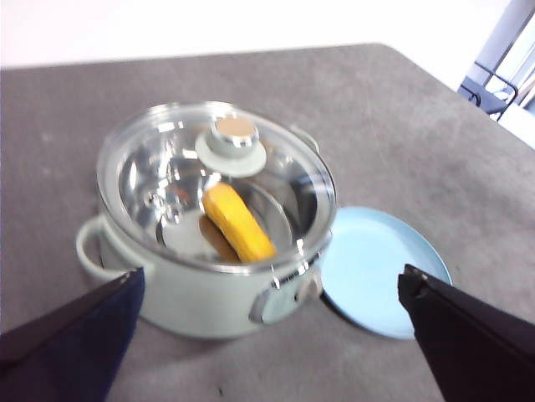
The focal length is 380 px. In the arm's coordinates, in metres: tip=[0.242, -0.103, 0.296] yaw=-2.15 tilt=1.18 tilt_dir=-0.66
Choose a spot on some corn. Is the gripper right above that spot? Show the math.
Corn: pixel (226, 207)
Going straight down, the gripper lands: below the picture
Error right in the picture ≈ -0.015 m
Error up in the picture ≈ 0.239 m
Picture right, in the arm's axes = (cos(yaw), sin(yaw)) = (cos(-2.15), sin(-2.15)) = (-0.547, -0.837)
Picture up, in the arm's axes = (-sin(yaw), cos(yaw)) = (0.837, -0.547)
Move = error right × picture right + error up × picture up = -0.015 × (-0.547, -0.837) + 0.239 × (0.837, -0.547) = (0.208, -0.118) m
Goal = tip + move = (0.242, -0.103) + (0.208, -0.118) = (0.450, -0.221) m
Distance to move = √(0.208² + (-0.118)²) = 0.239 m
Lined up (within 0.02 m)? 0.239 ≥ 0.02, so no
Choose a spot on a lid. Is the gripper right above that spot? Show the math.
Lid: pixel (175, 150)
Going straight down, the gripper lands: below the picture
Error right in the picture ≈ -0.083 m
Error up in the picture ≈ 0.290 m
Picture right, in the arm's axes = (cos(yaw), sin(yaw)) = (cos(-2.15), sin(-2.15)) = (-0.547, -0.837)
Picture up, in the arm's axes = (-sin(yaw), cos(yaw)) = (0.837, -0.547)
Move = error right × picture right + error up × picture up = -0.083 × (-0.547, -0.837) + 0.290 × (0.837, -0.547) = (0.288, -0.089) m
Goal = tip + move = (0.242, -0.103) + (0.288, -0.089) = (0.530, -0.192) m
Distance to move = √(0.288² + (-0.089)²) = 0.301 m
Lined up (within 0.02 m)? 0.301 ≥ 0.02, so no
